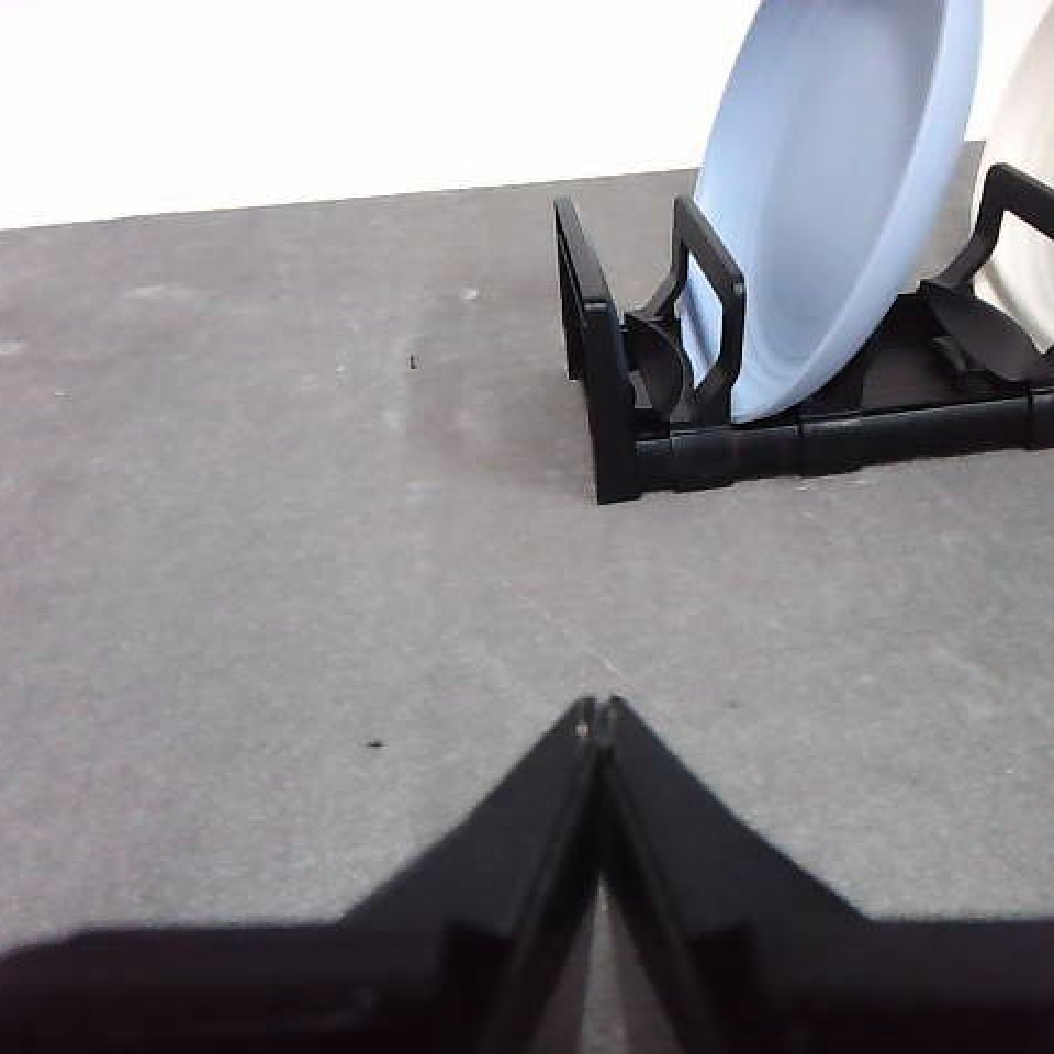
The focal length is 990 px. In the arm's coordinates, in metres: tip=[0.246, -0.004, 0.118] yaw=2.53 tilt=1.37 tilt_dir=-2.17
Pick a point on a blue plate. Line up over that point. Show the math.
Blue plate: pixel (846, 198)
Spot straight below the gripper: below the image
Offset right in the image ≈ 0.091 m
Offset up in the image ≈ 0.291 m
Image right, in the arm's axes = (cos(yaw), sin(yaw)) = (cos(2.53), sin(2.53)) = (-0.819, 0.574)
Image up, in the arm's axes = (-sin(yaw), cos(yaw)) = (-0.574, -0.819)
Move = offset right × image right + offset up × image up = 0.091 × (-0.819, 0.574) + 0.291 × (-0.574, -0.819) = (-0.242, -0.186) m
Goal = tip + move = (0.246, -0.004) + (-0.242, -0.186) = (0.004, -0.190) m
Distance to move = √((-0.242)² + (-0.186)²) = 0.305 m
Lined up to begin with (within 0.02 m)? 0.305 ≥ 0.02, so no
